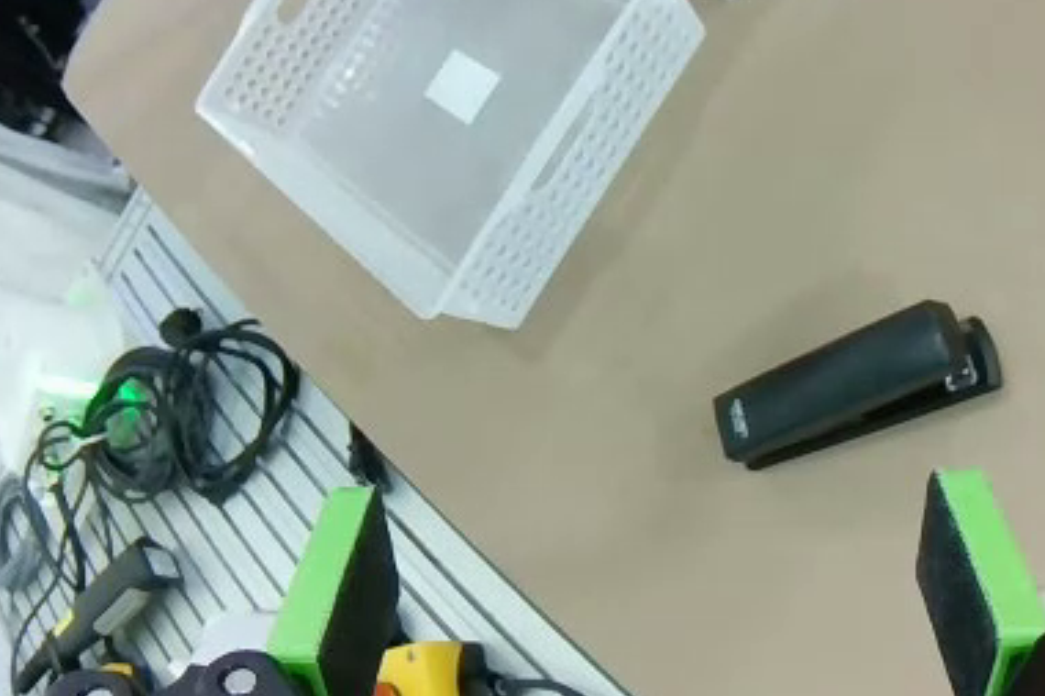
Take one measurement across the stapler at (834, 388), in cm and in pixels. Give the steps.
True size ~ 12.1 cm
Endpoints: (718, 428), (989, 336)
Size in the image = sqrt((989 - 718)**2 + (428 - 336)**2) = 286 px
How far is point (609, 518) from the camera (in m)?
0.469
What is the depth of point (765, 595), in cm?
42.0
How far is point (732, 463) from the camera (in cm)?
45.0
